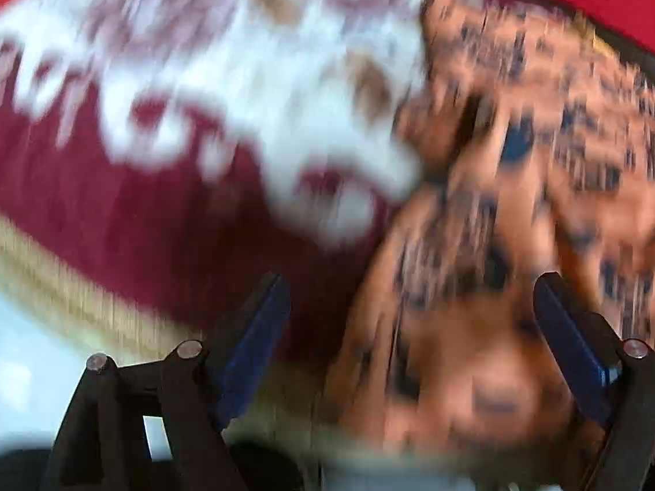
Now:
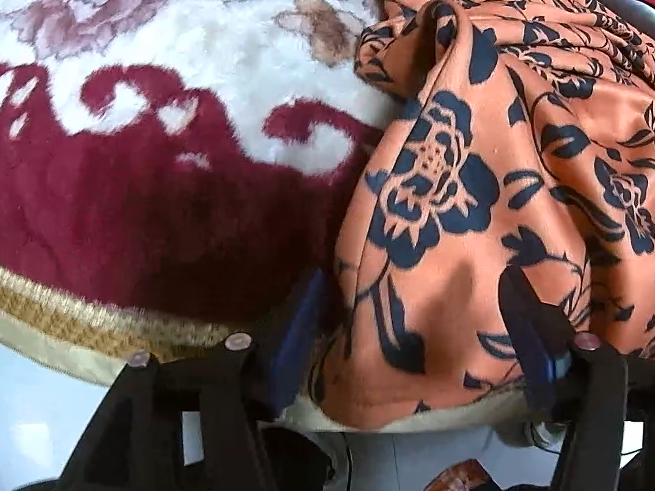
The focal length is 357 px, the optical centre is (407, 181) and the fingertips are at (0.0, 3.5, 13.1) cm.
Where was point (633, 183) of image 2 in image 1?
[638, 283]
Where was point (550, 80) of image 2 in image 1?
[578, 174]
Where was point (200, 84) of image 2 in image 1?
[243, 124]
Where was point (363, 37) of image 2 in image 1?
[405, 101]
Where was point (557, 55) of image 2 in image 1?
[591, 145]
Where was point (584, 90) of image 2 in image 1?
[610, 187]
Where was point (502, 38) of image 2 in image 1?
[539, 125]
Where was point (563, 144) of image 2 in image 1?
[576, 242]
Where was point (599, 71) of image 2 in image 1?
[632, 164]
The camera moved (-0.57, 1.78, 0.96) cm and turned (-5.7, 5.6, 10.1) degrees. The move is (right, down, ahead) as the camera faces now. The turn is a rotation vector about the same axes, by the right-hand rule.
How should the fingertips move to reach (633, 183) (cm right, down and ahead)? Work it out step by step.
Same point in image 1: (638, 283)
Lens distortion: too large to triangulate
Depth by eye ≈ 17.3 cm
Right of the camera ≈ 12.8 cm
Down from the camera ≈ 0.1 cm
From the fingertips = (right, down, depth) − fingertips = (12.8, 0.1, 17.3) − (0.0, 3.5, 13.1) = (12.8, -3.4, 4.2) cm
Between the fingers? no
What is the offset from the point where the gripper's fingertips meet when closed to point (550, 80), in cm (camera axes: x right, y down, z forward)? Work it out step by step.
Same point in image 1: (578, 174)
Lens distortion: too large to triangulate
Depth by eye ≈ 19.5 cm
Right of the camera ≈ 8.5 cm
Down from the camera ≈ -6.1 cm
From the fingertips = (right, down, depth) − fingertips = (8.5, -6.1, 19.5) − (0.0, 3.5, 13.1) = (8.5, -9.6, 6.4) cm
Between the fingers? no
